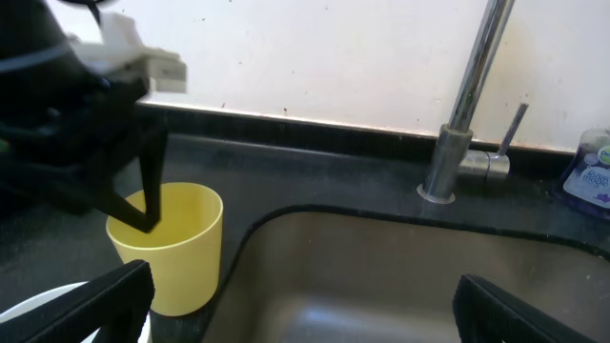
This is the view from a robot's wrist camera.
(1) If a person looks straight into the lens, is the yellow cup on their left side relative to the faucet?
1. no
2. yes
Solution: 1
(2) If a cover slid in from the right edge of the image, would the faucet be hidden after or before the yellow cup?
1. before
2. after
Solution: 1
(3) After a quarter turn clockwise of the image, which of the yellow cup or the faucet lies closer to the left edge?
1. the faucet
2. the yellow cup
Solution: 2
